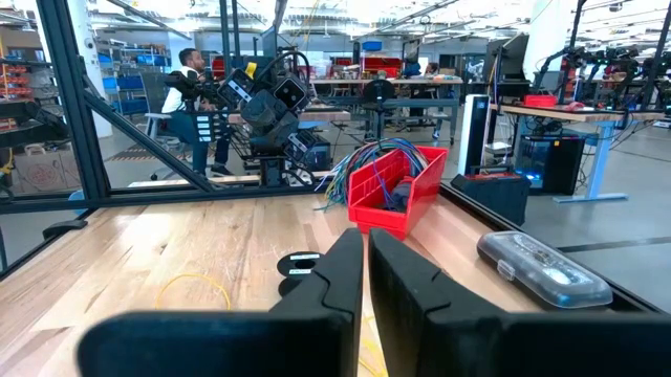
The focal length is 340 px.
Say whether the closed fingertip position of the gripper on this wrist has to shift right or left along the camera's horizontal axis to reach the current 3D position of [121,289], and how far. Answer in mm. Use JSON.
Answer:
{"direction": "left", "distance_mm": 270}

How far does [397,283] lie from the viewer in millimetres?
71

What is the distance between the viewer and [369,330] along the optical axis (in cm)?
34.2

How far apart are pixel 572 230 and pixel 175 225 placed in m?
2.57

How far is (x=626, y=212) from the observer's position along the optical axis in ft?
8.40

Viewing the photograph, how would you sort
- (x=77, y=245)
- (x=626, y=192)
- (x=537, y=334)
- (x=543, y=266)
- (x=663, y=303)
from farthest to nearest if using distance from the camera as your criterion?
1. (x=626, y=192)
2. (x=663, y=303)
3. (x=77, y=245)
4. (x=543, y=266)
5. (x=537, y=334)

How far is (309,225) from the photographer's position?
575 mm

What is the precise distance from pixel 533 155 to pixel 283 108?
10.661 ft

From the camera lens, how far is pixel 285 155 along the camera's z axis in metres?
0.76

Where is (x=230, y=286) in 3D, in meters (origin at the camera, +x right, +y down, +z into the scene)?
(-0.127, 0.122, 0.412)

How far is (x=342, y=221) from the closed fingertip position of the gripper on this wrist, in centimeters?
48.5

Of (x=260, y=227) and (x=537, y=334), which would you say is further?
(x=260, y=227)

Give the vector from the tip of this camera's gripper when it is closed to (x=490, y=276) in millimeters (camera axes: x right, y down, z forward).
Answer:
(190, 97, 320)

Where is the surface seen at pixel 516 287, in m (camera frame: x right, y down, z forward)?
(0.223, 0.123, 0.409)

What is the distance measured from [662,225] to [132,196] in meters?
3.20

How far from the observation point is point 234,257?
0.48 m

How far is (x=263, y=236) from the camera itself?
53.8 centimetres

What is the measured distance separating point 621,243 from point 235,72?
8.509 feet

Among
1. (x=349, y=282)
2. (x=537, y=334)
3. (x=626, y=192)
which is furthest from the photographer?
(x=626, y=192)

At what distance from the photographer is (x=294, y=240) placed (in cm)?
52.7

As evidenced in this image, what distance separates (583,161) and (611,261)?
1.68m

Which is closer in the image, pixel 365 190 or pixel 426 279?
pixel 426 279

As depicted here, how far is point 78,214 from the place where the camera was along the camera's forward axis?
0.68 m

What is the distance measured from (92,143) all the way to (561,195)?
11.760 ft

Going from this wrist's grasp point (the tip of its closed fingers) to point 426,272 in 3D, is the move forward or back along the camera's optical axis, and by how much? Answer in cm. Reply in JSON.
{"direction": "back", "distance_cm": 3.6}

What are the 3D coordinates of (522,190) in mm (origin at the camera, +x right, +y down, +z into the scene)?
(1442, 25, 2560)

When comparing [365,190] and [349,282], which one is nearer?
[349,282]
